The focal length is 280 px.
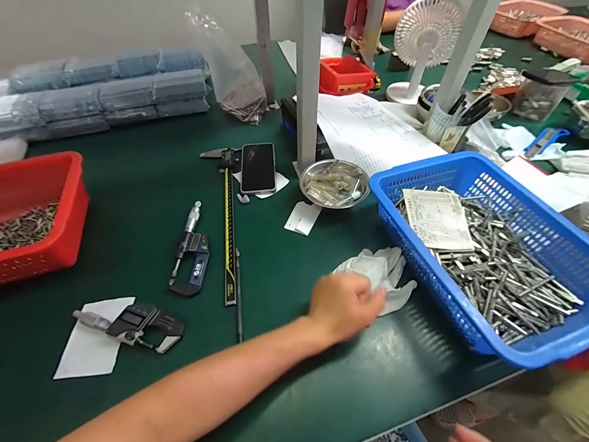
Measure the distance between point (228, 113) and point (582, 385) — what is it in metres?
1.034

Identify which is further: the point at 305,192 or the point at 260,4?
the point at 260,4

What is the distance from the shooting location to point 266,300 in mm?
427

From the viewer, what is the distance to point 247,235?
19.69 inches

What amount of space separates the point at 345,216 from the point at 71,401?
0.481 metres

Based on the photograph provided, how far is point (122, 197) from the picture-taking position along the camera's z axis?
71.3 centimetres

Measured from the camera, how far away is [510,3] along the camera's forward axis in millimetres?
1303

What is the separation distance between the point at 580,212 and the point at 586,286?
13.6cm

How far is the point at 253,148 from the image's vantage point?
855 mm

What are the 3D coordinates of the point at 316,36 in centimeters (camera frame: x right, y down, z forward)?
(3.3, -26.5, 39.4)

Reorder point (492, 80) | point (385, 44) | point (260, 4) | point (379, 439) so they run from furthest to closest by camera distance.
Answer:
1. point (385, 44)
2. point (492, 80)
3. point (379, 439)
4. point (260, 4)

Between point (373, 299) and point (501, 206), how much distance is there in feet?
0.992

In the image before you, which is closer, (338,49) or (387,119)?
(387,119)

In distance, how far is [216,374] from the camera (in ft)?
0.904

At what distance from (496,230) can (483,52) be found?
3.281 ft

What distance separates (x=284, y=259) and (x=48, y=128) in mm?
713

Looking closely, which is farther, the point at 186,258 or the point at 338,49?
the point at 338,49

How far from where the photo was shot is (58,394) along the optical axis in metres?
0.359

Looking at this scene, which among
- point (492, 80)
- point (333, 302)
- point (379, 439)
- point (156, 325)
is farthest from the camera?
point (492, 80)

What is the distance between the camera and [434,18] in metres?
0.672

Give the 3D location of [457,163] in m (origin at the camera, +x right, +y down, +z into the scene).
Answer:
(0.291, -0.102, 0.488)

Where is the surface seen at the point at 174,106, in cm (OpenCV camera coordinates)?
(-32.7, -31.2, 75.9)

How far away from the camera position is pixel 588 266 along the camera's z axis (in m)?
0.367
